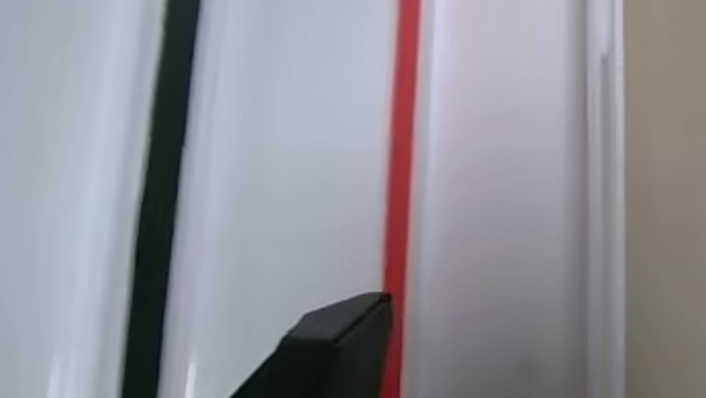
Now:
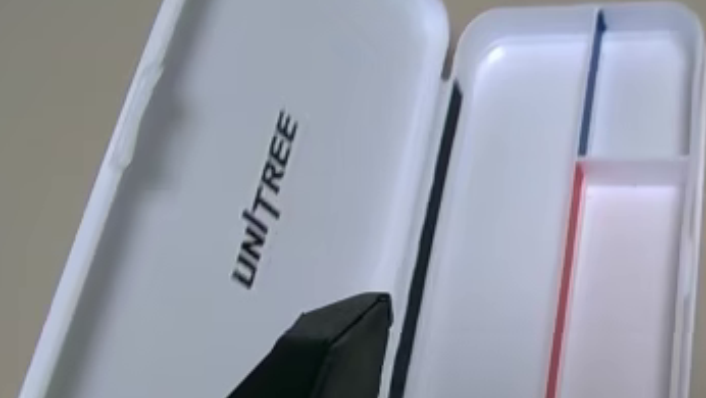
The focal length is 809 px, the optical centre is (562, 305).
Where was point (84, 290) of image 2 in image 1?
out of view
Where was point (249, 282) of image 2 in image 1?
out of view
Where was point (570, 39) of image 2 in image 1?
out of view
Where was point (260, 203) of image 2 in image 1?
out of view
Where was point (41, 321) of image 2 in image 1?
out of view
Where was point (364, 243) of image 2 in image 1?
[72, 18]
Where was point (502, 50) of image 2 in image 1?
out of view
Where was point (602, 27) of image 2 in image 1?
out of view
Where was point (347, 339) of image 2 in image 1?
on the gripper
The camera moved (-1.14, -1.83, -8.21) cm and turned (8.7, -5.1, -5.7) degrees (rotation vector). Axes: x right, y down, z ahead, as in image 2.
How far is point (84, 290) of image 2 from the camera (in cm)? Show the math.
In image 1: out of view, so can't triangulate
Estimated depth ≈ 17.2 cm
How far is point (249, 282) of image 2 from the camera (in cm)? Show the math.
In image 1: out of view, so can't triangulate
Estimated depth ≈ 20.8 cm
